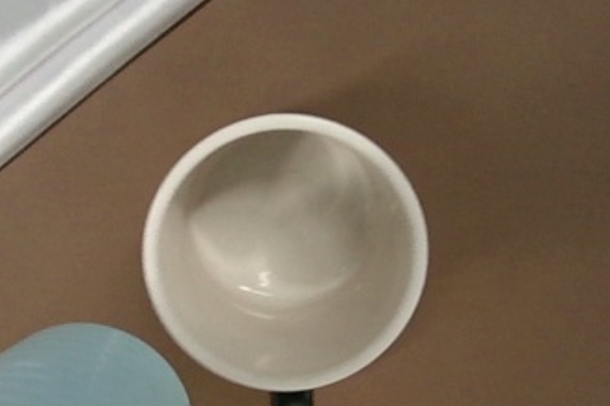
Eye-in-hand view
Question: how wide the cup at pixel x=286, y=246 is (cm)? Round it. Spell it out.
Answer: Nine centimetres

